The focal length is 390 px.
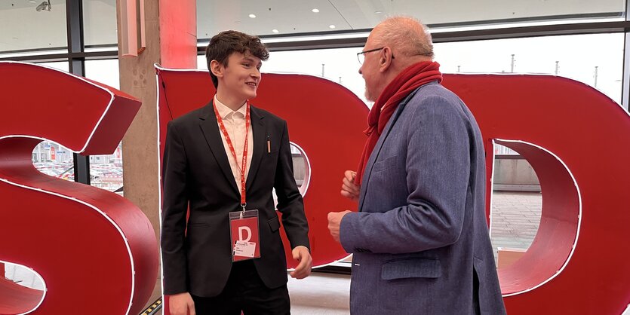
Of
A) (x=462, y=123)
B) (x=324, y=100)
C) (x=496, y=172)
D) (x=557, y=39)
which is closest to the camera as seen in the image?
(x=462, y=123)

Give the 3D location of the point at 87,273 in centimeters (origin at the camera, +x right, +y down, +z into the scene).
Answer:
(-120, 61, 208)

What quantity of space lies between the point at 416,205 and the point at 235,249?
2.42 feet

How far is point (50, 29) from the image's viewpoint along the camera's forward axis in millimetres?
4777

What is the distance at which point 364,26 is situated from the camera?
3.75 m

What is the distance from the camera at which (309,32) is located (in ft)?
12.9

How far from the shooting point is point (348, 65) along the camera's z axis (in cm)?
365

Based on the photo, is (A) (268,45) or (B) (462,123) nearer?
(B) (462,123)

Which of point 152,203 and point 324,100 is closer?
point 324,100

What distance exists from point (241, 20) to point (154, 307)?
2853 mm

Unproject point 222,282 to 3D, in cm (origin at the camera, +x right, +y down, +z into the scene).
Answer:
(-34, 46, 143)

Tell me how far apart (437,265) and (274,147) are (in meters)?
0.78

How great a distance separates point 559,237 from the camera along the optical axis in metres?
2.46

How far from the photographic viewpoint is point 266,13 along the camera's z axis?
4027mm

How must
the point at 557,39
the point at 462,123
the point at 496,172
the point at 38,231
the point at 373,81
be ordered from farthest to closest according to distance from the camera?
the point at 496,172 → the point at 557,39 → the point at 38,231 → the point at 373,81 → the point at 462,123

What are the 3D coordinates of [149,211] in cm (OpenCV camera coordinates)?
(-142, 46, 338)

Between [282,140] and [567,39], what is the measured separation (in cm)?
297

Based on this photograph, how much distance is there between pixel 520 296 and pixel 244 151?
190cm

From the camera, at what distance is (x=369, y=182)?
1.20 meters

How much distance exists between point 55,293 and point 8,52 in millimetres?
4369

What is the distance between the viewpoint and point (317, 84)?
270cm

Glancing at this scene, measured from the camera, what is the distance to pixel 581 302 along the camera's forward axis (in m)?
2.31

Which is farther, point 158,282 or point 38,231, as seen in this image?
point 158,282
